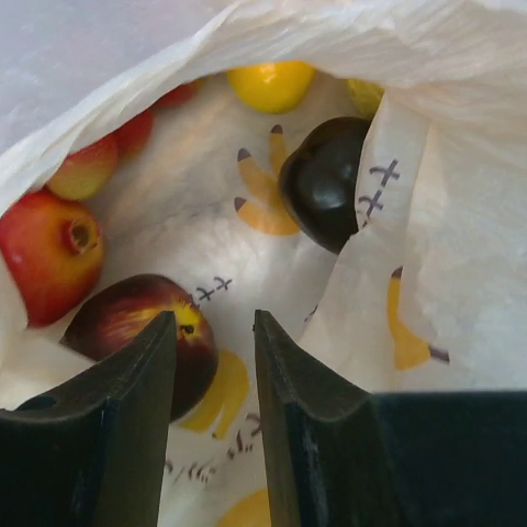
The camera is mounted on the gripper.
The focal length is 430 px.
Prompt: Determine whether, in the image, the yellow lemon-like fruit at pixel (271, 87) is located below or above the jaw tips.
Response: Above

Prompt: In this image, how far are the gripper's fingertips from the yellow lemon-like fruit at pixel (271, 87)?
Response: About 117 mm

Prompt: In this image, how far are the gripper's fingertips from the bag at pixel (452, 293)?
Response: About 77 mm

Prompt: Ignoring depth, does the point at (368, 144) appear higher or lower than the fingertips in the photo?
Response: Higher

